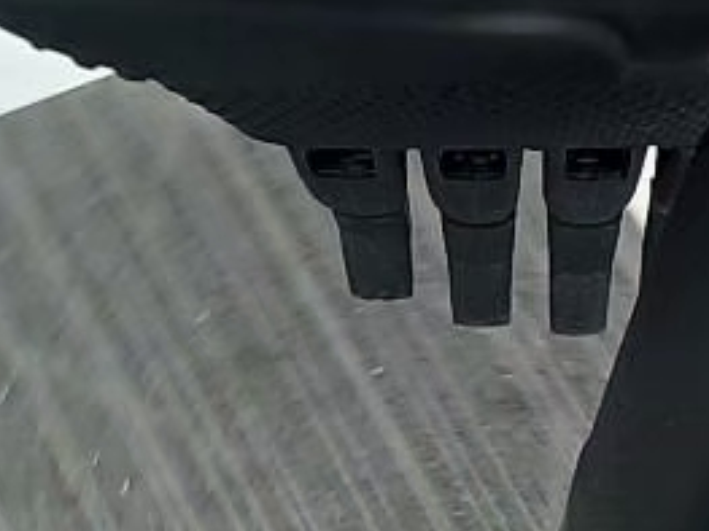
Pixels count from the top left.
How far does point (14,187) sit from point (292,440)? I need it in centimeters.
around 27.8 centimeters
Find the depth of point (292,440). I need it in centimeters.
around 60.5 centimeters
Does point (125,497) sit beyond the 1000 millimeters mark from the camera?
no
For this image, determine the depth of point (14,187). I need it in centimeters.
around 67.8 centimeters
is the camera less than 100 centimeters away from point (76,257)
yes
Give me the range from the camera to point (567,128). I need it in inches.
around 3.0 inches
